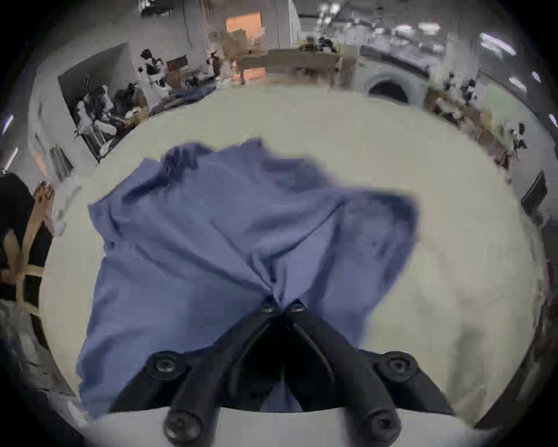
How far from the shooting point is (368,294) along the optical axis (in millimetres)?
143

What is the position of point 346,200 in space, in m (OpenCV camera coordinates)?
(0.086, -0.031, 0.200)

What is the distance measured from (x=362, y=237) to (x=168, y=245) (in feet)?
0.780

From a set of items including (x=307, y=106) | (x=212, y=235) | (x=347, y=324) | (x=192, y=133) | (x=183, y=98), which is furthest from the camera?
(x=183, y=98)

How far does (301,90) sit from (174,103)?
525 mm

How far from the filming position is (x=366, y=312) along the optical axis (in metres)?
0.134

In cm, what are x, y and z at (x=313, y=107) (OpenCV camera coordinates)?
(9.1, -31.2, 36.7)

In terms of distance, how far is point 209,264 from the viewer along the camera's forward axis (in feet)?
0.546

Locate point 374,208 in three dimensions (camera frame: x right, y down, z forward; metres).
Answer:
(0.125, -0.020, 0.193)

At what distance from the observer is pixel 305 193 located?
0.202m

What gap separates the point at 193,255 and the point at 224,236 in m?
0.044

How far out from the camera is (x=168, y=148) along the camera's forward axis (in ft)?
0.942

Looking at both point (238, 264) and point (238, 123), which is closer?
point (238, 264)

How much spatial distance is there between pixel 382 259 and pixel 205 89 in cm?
88.4

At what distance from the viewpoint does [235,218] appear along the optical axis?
0.190m

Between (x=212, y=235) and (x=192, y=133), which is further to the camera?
(x=192, y=133)

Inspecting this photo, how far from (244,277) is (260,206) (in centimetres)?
8.4

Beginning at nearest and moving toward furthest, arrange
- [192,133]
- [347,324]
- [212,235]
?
1. [347,324]
2. [212,235]
3. [192,133]

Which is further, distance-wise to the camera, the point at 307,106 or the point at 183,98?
the point at 183,98

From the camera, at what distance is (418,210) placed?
0.182 meters

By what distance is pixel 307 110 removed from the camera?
0.353m

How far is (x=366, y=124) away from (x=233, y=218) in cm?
36.8

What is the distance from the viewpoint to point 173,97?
1.670 feet
